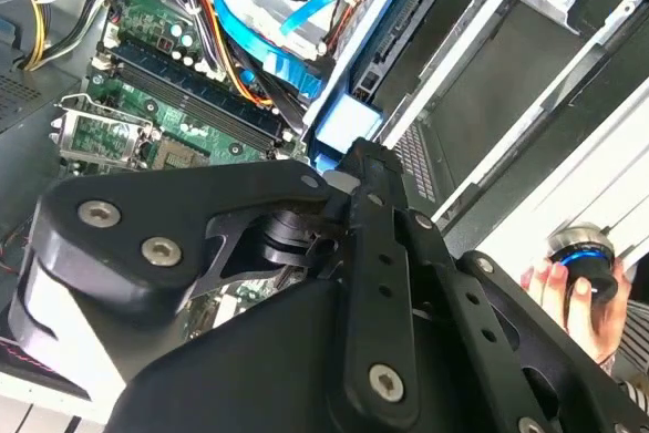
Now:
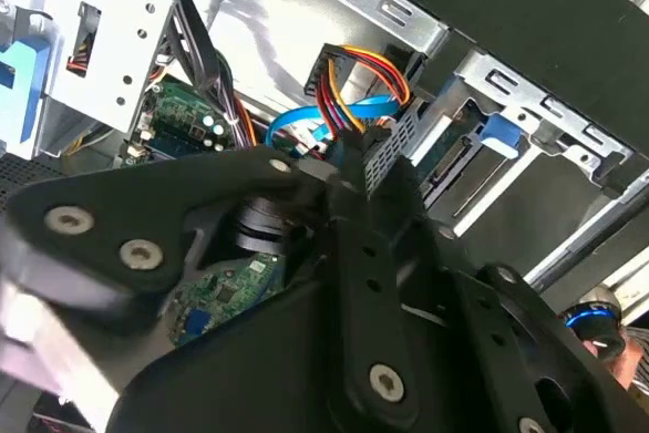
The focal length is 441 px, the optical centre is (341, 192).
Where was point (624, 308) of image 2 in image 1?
[617, 253]
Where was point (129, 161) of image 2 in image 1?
[95, 78]
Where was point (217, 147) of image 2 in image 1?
[186, 61]
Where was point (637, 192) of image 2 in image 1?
[616, 28]
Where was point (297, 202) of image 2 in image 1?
moved
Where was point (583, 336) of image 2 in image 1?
[574, 274]
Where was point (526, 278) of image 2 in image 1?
[499, 146]
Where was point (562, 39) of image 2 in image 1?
out of view
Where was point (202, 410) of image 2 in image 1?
on the gripper
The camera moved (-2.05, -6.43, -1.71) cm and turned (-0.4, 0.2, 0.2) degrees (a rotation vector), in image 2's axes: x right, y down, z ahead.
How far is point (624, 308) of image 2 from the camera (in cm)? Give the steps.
In image 1: (617, 253)
Lens distortion: small
Without the rotation = (617, 253) rotated by (0.4, -0.2, -0.2) degrees = (615, 249)
Shift in y = 249 - 308 = -59 px
Pixels from centre = 249 - 192 = 57 px
Depth = (focal length · move down - pixels from centre · move ahead) / shift = (441 · (-6.43) - 57 · (-1.71)) / (-59) = (-2835.63 - (-97.47)) / (-59) = -2738.16 / (-59) = 46.4 cm
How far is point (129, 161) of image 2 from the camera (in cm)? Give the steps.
In image 1: (95, 78)
Lens distortion: small
Without the rotation = (95, 78) rotated by (0.4, -0.2, -0.2) degrees = (92, 75)
Shift in y = 75 - 161 = -86 px
Pixels from centre = 75 - 192 = -117 px
Depth = (focal length · move down - pixels from centre · move ahead) / shift = (441 · (-6.43) - (-117) · (-1.71)) / (-86) = (-2835.63 - 200.07) / (-86) = -3035.7 / (-86) = 35.3 cm
